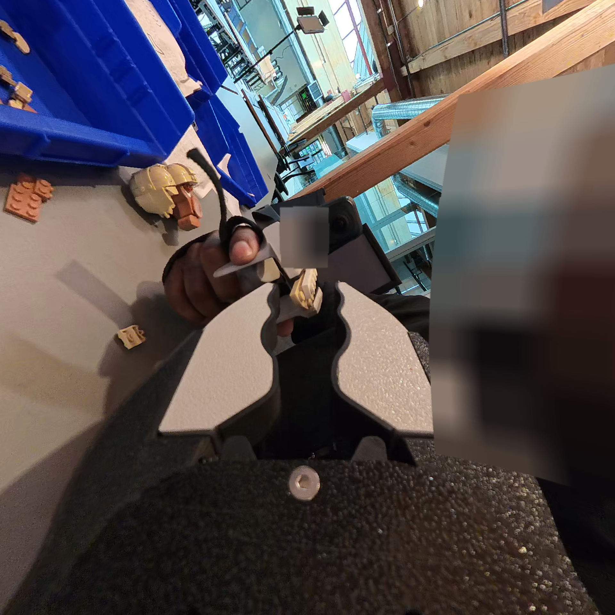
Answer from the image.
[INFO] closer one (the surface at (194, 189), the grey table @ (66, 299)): the grey table @ (66, 299)
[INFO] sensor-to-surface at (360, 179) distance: 154.9 cm
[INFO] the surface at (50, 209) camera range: 20.0 cm
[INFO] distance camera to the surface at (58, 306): 17.5 cm
